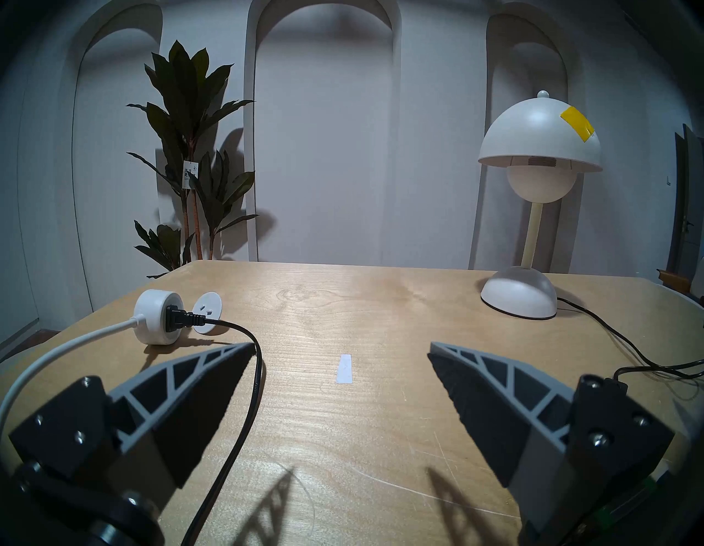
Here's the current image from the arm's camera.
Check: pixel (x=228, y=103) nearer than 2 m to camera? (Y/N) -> Y
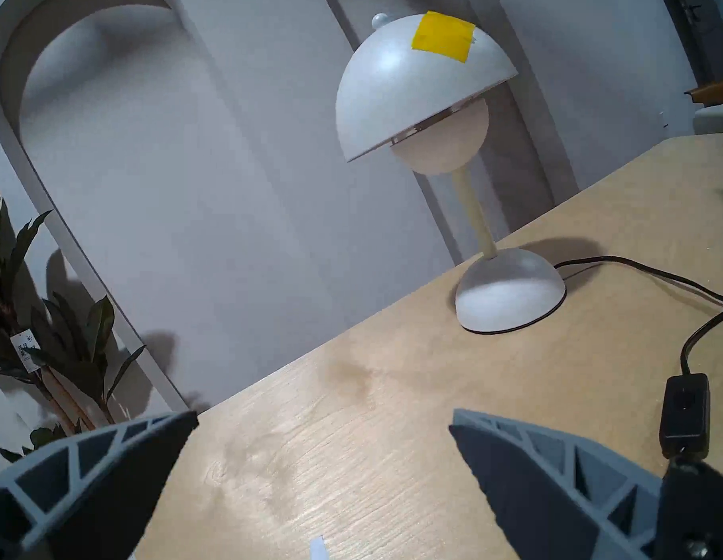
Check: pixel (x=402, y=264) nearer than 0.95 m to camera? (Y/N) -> N
